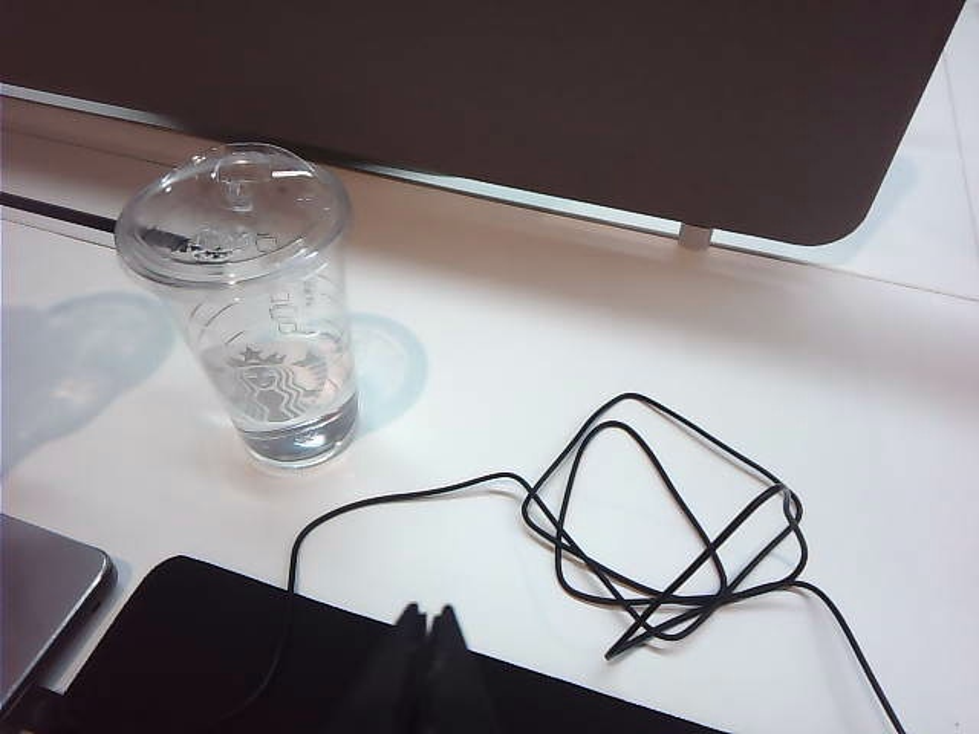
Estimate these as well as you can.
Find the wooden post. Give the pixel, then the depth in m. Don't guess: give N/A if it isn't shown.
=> N/A
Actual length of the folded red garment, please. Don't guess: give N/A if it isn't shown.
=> N/A
